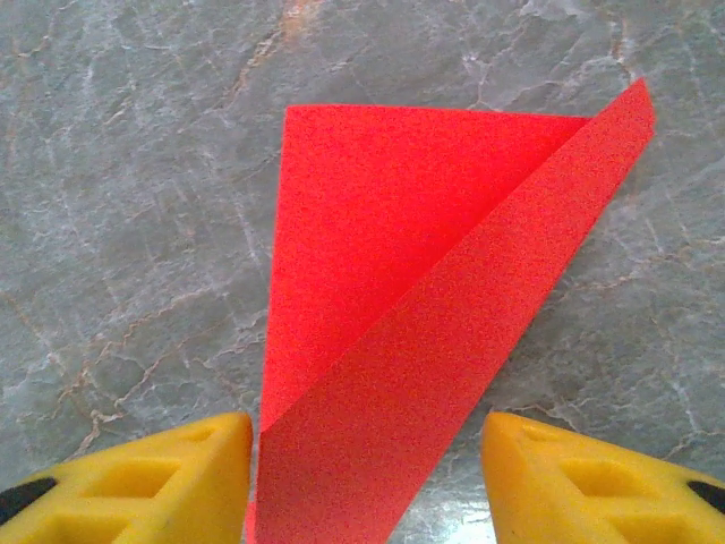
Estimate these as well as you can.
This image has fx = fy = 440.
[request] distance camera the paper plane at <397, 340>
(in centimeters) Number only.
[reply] 8.7
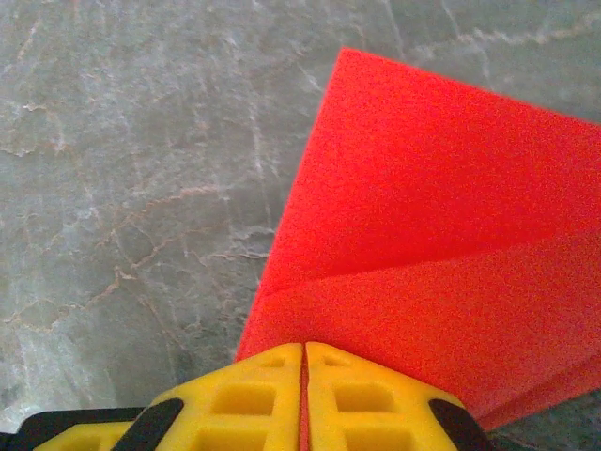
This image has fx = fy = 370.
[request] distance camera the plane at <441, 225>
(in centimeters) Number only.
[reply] 7.2
